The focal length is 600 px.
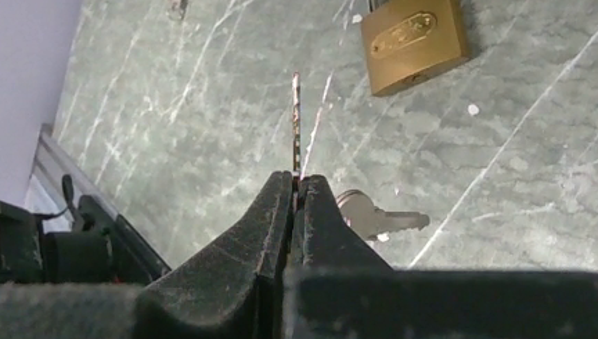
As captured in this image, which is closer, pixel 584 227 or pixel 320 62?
pixel 584 227

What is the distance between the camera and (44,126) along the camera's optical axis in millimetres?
840

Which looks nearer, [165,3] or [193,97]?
[193,97]

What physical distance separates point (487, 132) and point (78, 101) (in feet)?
1.922

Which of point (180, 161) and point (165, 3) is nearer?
point (180, 161)

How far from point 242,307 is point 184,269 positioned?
37 millimetres

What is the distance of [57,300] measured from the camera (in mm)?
35

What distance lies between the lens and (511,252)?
0.984 feet

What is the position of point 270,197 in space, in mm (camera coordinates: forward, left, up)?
(126, 6, -5)

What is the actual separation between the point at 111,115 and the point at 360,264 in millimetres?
637

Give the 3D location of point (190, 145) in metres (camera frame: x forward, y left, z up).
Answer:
(0.543, 0.097, 0.022)

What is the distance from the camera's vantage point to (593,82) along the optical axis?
10.66 inches

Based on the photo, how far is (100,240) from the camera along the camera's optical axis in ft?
2.033

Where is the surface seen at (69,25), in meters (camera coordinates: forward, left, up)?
(0.805, 0.308, 0.194)

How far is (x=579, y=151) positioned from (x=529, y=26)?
69 mm

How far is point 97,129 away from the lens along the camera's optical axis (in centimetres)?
70.4

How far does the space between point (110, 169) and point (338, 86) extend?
0.359 m

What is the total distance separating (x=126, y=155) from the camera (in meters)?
0.642

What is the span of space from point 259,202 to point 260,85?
0.350 metres

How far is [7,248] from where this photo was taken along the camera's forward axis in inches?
21.41

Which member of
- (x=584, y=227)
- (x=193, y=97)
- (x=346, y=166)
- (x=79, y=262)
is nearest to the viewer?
(x=584, y=227)

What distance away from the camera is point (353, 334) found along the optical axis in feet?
0.109

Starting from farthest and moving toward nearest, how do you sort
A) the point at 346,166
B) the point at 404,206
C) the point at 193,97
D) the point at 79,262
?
the point at 79,262
the point at 193,97
the point at 346,166
the point at 404,206
